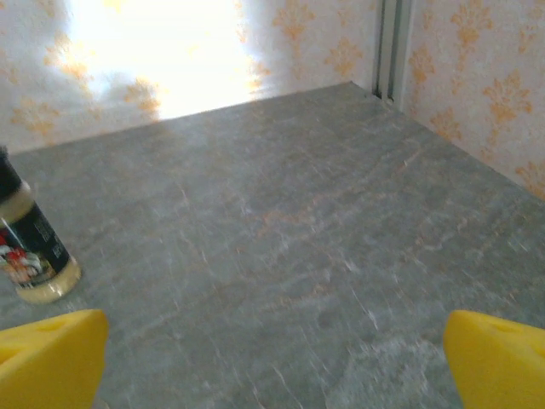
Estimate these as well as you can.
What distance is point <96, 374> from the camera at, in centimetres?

8.9 cm

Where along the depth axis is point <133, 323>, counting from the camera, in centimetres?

20.7 cm

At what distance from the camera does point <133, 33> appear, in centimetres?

40.5 cm

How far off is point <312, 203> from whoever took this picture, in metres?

0.284 m

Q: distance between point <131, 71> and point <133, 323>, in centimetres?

34.2 cm

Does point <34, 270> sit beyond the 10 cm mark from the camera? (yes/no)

Yes

